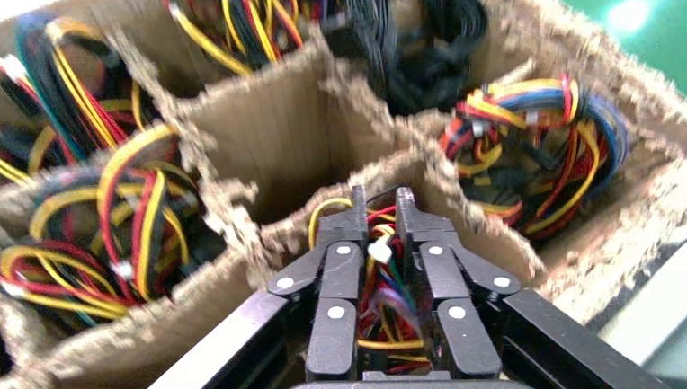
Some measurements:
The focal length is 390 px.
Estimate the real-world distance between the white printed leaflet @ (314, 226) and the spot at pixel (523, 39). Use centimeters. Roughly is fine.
no white printed leaflet visible
Is the frayed cardboard walls @ (242, 211) in front of the spot at pixel (250, 159), as seen from the camera? Write 1 for yes and 0 for no.
1
